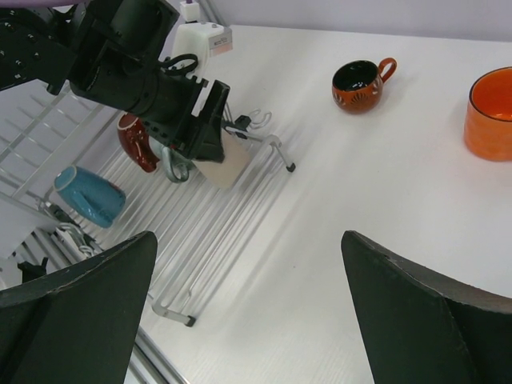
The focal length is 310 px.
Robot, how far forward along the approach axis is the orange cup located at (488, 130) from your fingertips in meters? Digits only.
0.22
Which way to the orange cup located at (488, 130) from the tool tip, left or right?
right
